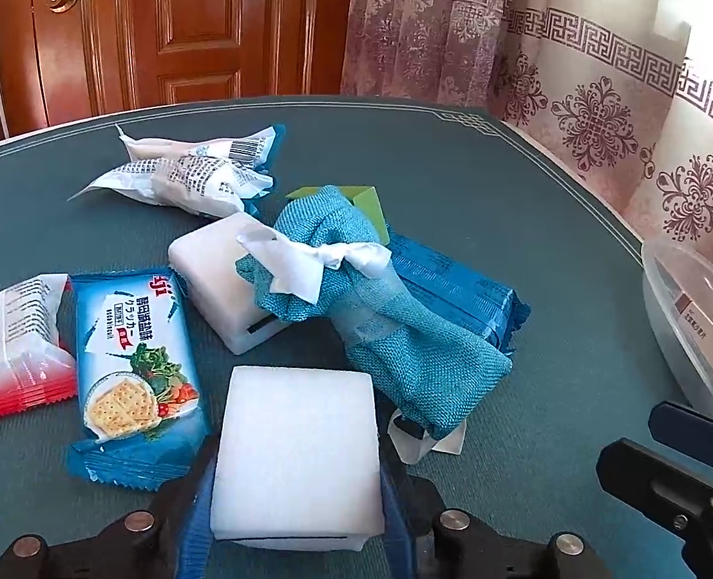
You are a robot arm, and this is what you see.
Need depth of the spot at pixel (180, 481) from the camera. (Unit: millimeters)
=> 83
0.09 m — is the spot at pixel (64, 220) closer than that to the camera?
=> No.
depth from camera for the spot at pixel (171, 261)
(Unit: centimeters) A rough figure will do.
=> 16
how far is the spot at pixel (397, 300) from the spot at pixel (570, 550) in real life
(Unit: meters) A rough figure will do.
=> 0.10
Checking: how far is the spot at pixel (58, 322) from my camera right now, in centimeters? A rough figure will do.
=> 15
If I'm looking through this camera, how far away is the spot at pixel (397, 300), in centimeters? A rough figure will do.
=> 14
